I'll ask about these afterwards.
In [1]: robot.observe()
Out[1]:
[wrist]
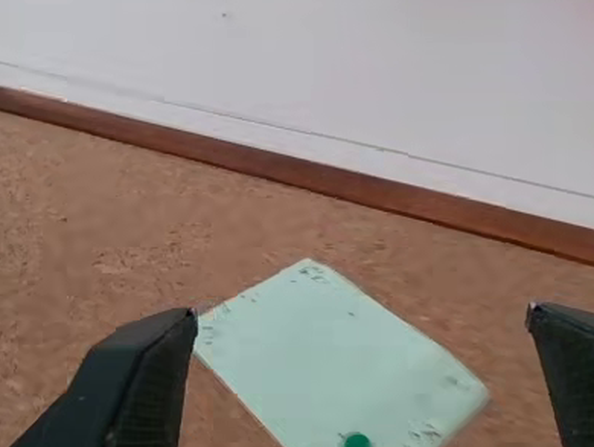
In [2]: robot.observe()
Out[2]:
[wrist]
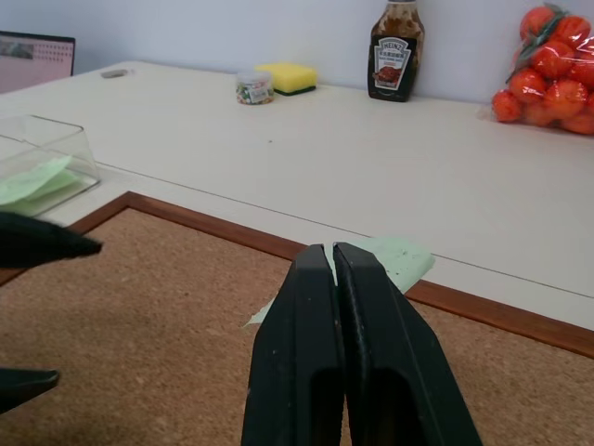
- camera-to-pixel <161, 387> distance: 174 millimetres
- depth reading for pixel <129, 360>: 185 millimetres
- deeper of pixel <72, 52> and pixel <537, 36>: Pixel <72, 52>
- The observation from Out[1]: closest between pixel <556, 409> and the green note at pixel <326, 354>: Pixel <556, 409>
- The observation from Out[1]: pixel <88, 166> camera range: 256 millimetres
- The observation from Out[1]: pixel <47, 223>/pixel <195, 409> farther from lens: Pixel <47, 223>
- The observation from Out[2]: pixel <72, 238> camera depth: 157 millimetres
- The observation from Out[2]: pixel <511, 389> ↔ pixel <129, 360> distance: 188 millimetres
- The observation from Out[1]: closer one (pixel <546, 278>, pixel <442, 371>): Pixel <442, 371>
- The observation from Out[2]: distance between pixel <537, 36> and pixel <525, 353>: 439 millimetres
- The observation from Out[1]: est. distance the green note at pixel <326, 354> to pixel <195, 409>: 40 millimetres
